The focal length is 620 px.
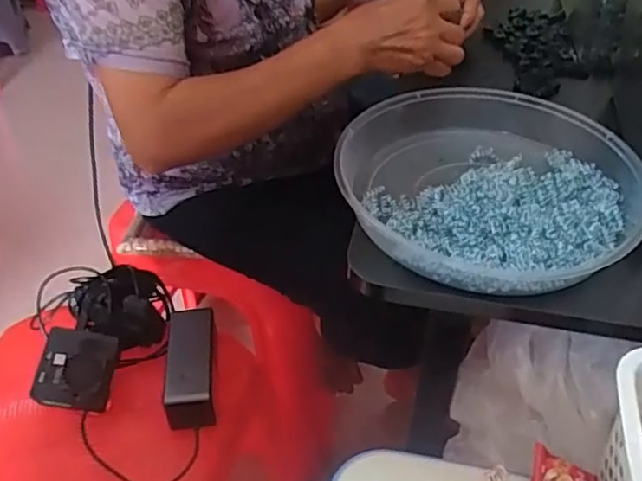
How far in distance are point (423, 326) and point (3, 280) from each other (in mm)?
1319

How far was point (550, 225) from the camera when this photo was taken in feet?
1.415

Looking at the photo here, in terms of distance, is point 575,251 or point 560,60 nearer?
point 575,251

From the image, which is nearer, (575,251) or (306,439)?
(575,251)

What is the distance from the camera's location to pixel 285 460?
1016mm

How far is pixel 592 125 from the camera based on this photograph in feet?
1.727

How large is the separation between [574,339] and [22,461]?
0.569 metres

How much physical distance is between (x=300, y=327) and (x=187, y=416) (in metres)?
0.376

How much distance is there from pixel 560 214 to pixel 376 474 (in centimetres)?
22.7

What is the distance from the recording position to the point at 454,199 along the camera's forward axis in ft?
1.486

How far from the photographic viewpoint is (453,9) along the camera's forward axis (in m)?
0.607

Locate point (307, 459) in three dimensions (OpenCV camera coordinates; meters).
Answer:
(-0.023, 0.364, 1.026)

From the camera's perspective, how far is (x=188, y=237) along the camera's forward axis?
2.756ft

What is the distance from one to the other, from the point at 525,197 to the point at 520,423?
17.8cm

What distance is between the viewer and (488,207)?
43.5cm

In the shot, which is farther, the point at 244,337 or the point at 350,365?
the point at 350,365

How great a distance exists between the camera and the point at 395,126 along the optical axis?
0.560 metres

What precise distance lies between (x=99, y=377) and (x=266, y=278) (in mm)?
264

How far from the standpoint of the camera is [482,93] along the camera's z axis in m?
0.566

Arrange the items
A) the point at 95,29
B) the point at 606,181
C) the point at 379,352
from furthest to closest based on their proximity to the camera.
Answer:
the point at 379,352 > the point at 95,29 > the point at 606,181

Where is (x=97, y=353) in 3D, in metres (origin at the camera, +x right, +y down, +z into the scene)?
(-0.235, 0.119, 0.661)

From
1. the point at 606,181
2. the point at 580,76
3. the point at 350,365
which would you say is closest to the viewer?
the point at 606,181

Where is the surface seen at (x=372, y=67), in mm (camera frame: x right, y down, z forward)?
(51, -173, 613)
